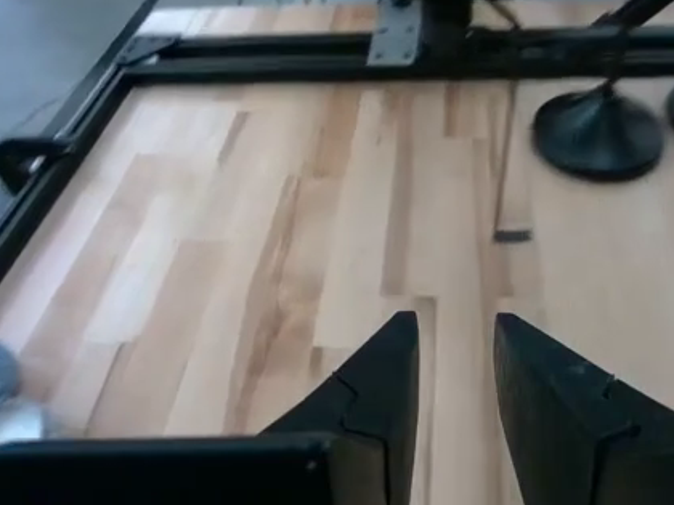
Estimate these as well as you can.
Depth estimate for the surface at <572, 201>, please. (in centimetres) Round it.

24 centimetres

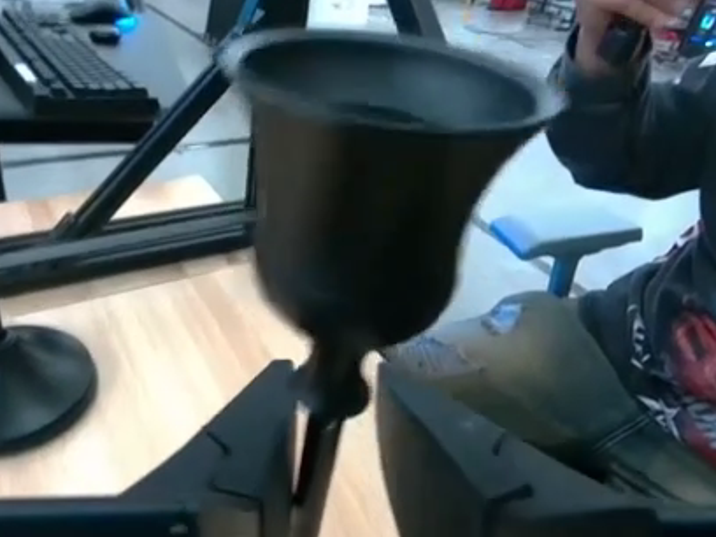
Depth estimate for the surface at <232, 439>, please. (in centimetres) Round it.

7 centimetres

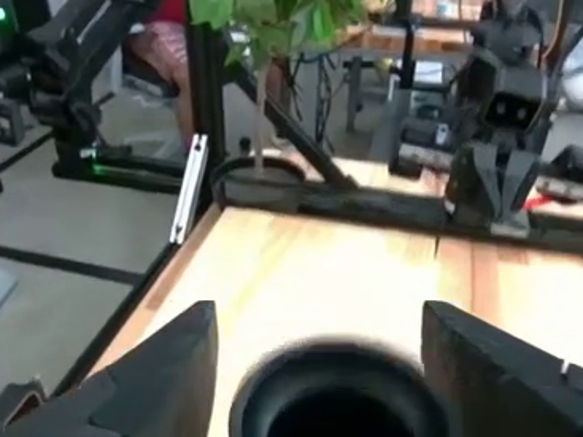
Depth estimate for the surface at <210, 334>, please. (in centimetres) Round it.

9 centimetres

